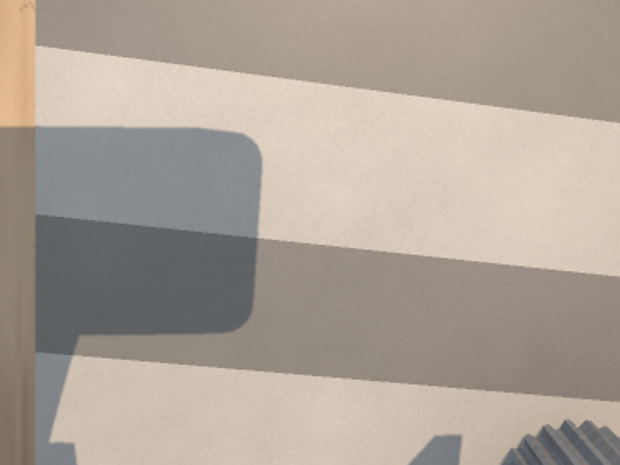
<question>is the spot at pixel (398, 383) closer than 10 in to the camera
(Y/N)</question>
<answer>Y</answer>
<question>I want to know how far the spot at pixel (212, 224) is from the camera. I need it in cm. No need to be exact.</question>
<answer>11 cm</answer>
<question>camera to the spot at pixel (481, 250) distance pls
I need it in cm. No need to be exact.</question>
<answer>11 cm</answer>
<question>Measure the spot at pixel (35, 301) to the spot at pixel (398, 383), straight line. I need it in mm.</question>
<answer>76 mm</answer>
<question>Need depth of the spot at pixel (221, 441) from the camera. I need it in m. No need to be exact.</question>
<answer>0.12 m</answer>
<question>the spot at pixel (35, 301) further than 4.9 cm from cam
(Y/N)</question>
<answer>Y</answer>
